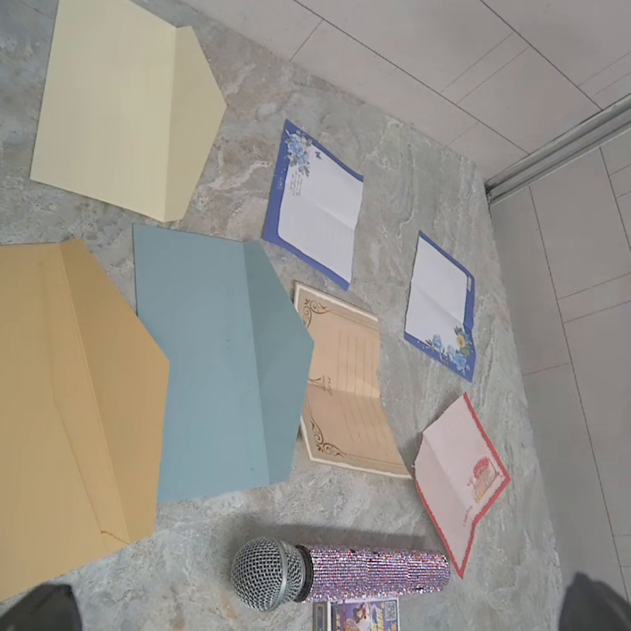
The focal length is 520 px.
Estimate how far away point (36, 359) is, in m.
0.367
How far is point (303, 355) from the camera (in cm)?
47.8
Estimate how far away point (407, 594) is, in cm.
51.6
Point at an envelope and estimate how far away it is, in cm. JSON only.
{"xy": [30, 360], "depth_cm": 36.5}
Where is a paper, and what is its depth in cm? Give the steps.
Pixel: (347, 431)
Edges: (320, 291), (359, 469)
Span in the image = √((359 - 320)² + (469 - 291)²) = 182 px
True span ≈ 17.7 cm
Depth = focal length · true span / span in the image = 520 · 17.7 / 182 = 50.6 cm
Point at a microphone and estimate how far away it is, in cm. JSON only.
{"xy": [279, 570], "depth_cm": 38.8}
